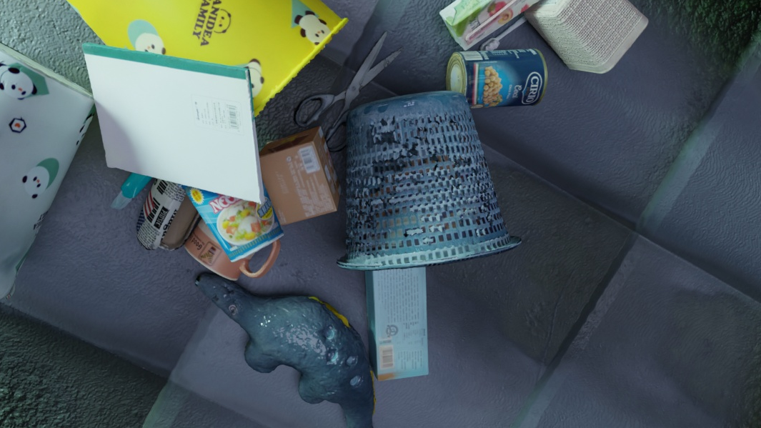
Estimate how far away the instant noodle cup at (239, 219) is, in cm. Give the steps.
Edges: (189, 187), (233, 262)
Physical size ~ 10.2 cm
Apparent size = sqrt((233 - 189)**2 + (262 - 187)**2) = 87 px
Focal length ~ 660 px
Depth = focal length * physical size / apparent size = 660 * 10.2 / 87 = 77.4 cm
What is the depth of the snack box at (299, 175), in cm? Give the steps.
Edges: (286, 137), (312, 218)
Physical size ~ 10.8 cm
Apparent size = sqrt((312 - 286)**2 + (218 - 137)**2) = 85 px
Depth = focal length * physical size / apparent size = 660 * 10.8 / 85 = 83.9 cm
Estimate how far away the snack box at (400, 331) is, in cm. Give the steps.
Edges: (395, 269), (401, 378)
Physical size ~ 15.3 cm
Apparent size = sqrt((401 - 395)**2 + (378 - 269)**2) = 109 px
Depth = focal length * physical size / apparent size = 660 * 15.3 / 109 = 92.6 cm
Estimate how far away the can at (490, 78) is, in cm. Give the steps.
Edges: (445, 80), (547, 76)
Physical size ~ 13.5 cm
Apparent size = sqrt((547 - 445)**2 + (80 - 76)**2) = 102 px
Depth = focal length * physical size / apparent size = 660 * 13.5 / 102 = 87.4 cm
